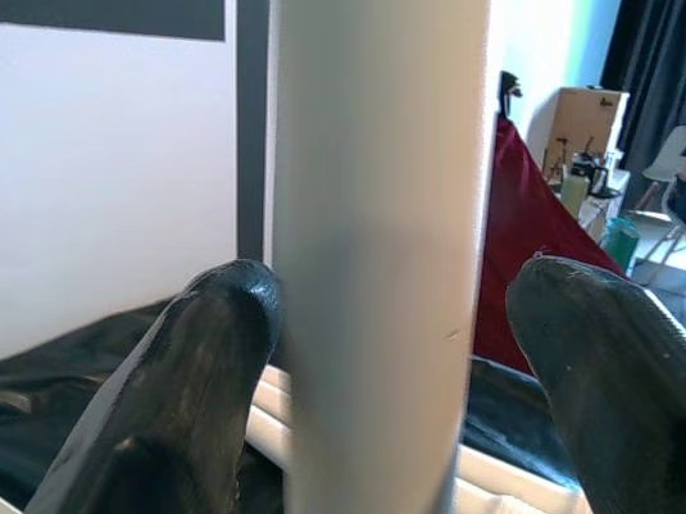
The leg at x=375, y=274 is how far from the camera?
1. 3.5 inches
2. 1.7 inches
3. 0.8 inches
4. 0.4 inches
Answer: 1. 3.5 inches
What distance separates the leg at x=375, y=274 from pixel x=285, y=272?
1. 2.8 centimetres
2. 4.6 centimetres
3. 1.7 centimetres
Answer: 3. 1.7 centimetres
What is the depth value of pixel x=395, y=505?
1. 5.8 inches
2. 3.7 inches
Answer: 2. 3.7 inches
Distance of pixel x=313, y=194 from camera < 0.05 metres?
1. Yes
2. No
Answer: 2. No
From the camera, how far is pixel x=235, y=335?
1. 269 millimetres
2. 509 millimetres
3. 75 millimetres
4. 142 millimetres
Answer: 3. 75 millimetres
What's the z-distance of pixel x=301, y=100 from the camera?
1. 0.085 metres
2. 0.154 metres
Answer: 1. 0.085 metres
